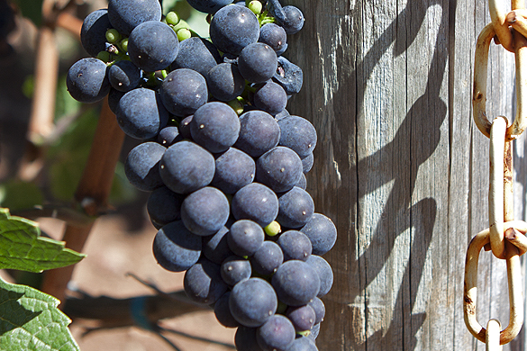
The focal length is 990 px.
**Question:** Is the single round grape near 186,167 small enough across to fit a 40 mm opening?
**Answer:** Yep

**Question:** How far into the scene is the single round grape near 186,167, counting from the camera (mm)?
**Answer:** 256

